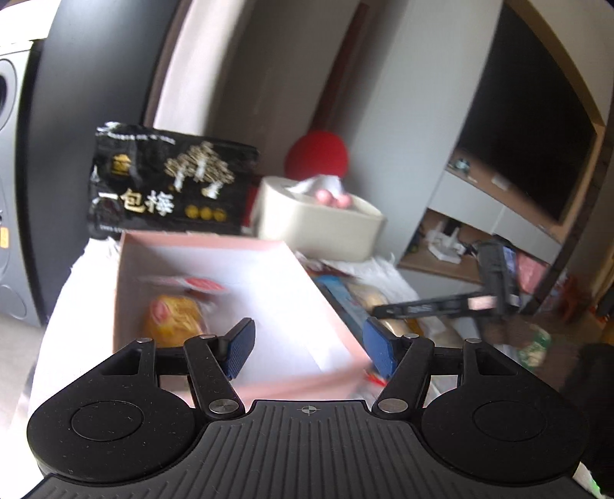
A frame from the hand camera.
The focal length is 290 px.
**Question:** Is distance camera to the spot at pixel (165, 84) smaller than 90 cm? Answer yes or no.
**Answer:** yes

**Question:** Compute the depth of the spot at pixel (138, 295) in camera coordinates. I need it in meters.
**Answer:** 0.263 m

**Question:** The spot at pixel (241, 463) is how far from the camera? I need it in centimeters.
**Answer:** 4.2 cm

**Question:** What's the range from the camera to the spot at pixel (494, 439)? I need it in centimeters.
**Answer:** 4.2 cm

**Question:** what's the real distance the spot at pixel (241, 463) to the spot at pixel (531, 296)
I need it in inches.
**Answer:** 111.0 in

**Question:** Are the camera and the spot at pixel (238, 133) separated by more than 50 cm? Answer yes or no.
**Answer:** yes

